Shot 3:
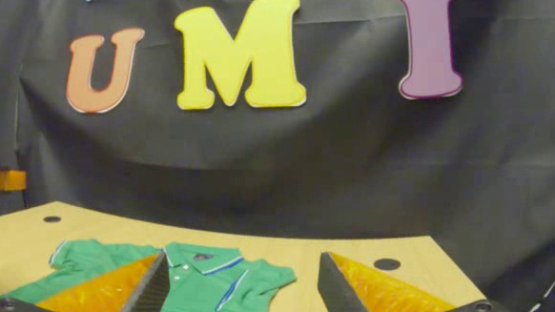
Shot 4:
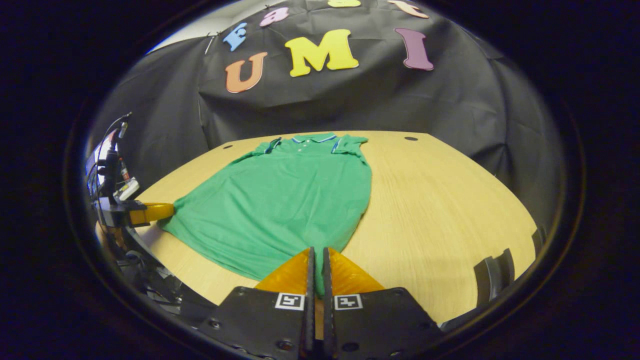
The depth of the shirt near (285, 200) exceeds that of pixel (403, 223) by 3.1in.
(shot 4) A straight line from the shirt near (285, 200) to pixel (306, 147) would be 11.3in long.
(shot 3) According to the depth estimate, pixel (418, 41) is 22.5in from the camera.
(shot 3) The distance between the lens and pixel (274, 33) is 26.4in.
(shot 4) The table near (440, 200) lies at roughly 8.3in from the camera.
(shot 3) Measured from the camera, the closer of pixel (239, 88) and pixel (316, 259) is pixel (316, 259).
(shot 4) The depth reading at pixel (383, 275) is 5.1in.
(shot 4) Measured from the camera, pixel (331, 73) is 22.4in away.
